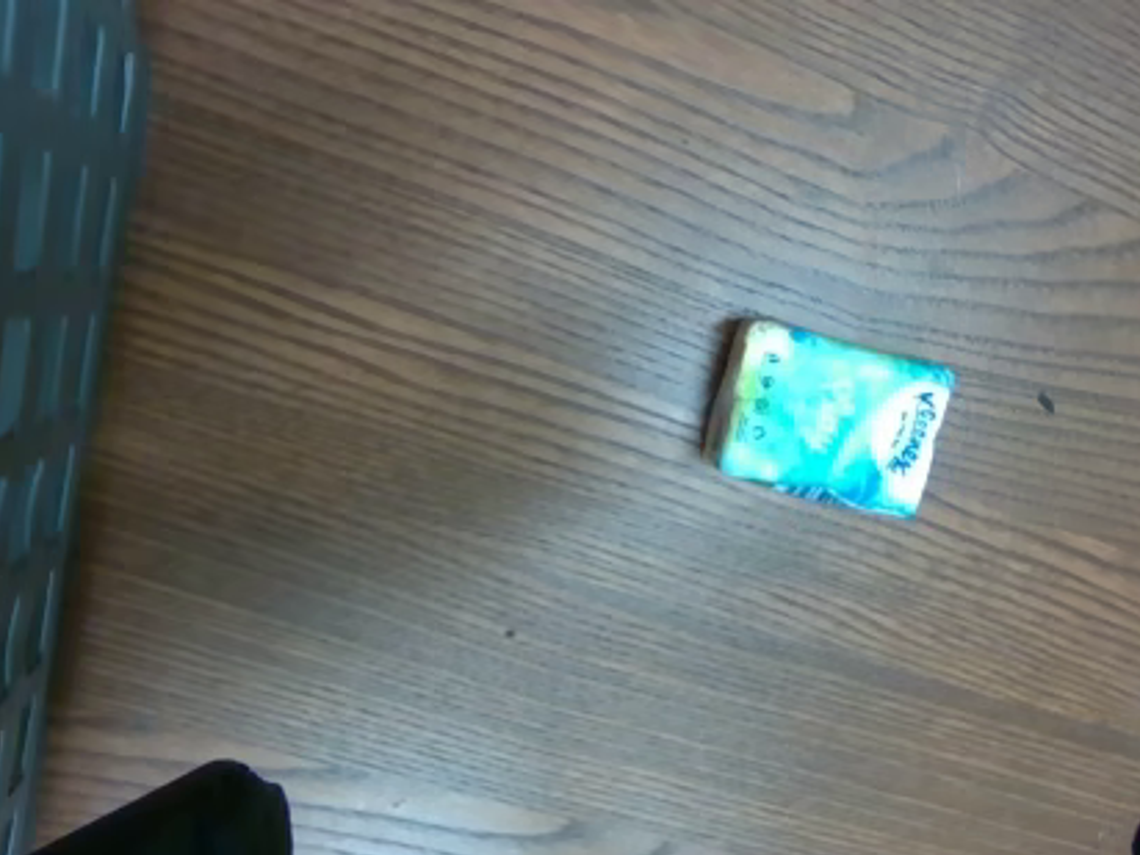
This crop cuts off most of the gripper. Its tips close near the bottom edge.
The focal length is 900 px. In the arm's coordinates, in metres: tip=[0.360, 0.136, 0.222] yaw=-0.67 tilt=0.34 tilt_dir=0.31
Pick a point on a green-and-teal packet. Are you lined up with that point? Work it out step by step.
Green-and-teal packet: pixel (825, 410)
Spot straight below the gripper: (576, 486)
Offset right in the picture ≈ 0.081 m
Offset up in the picture ≈ 0.028 m
Picture right, in the arm's axes = (cos(yaw), sin(yaw)) = (cos(-0.67), sin(-0.67)) = (0.784, -0.621)
Picture up, in the arm's axes = (-sin(yaw), cos(yaw)) = (0.621, 0.784)
Move = offset right × picture right + offset up × picture up = 0.081 × (0.784, -0.621) + 0.028 × (0.621, 0.784) = (0.081, -0.028) m
Goal = tip + move = (0.360, 0.136) + (0.081, -0.028) = (0.441, 0.108) m
Distance to move = √(0.081² + (-0.028)²) = 0.086 m
Lined up (within 0.02 m)? 0.086 ≥ 0.02, so no
